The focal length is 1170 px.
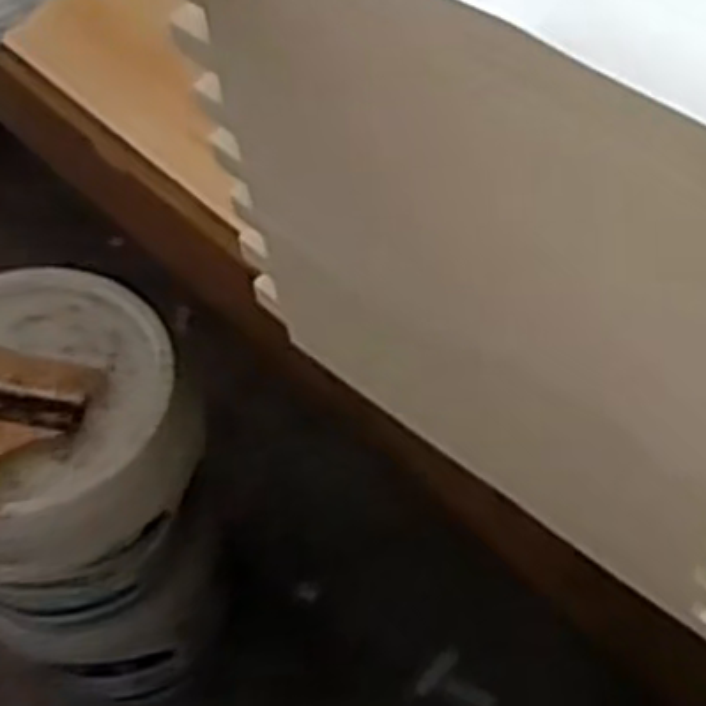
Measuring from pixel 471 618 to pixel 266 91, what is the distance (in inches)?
37.11

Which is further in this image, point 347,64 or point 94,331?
point 94,331

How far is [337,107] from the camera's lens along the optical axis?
42.1cm

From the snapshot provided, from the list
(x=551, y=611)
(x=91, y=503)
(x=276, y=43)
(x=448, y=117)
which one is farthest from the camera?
(x=551, y=611)

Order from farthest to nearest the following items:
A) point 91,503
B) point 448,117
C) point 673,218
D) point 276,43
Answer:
point 91,503 > point 276,43 > point 448,117 > point 673,218

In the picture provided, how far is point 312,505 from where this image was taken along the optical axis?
1298 millimetres

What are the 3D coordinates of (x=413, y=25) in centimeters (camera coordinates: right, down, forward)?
(1.8, -10.0, 35.3)

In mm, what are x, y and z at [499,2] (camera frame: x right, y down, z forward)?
(42, -101, 329)

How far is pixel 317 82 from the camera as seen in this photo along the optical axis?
0.42 m

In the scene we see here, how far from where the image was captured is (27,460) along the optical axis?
0.97 meters

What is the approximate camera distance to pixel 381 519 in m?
1.31

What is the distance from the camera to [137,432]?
972mm

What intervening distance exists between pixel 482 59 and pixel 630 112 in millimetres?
52

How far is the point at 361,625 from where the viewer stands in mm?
1303

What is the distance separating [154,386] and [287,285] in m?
0.46

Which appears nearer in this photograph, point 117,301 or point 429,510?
point 117,301

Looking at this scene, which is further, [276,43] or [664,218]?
[276,43]

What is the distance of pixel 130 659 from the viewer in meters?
1.23

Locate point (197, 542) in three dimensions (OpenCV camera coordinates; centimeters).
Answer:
(-16.0, 19.6, 125.6)

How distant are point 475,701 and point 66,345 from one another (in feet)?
1.91

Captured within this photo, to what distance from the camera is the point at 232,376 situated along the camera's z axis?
1.26 metres

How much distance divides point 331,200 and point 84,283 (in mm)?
603

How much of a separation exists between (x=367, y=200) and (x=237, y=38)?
7.8cm
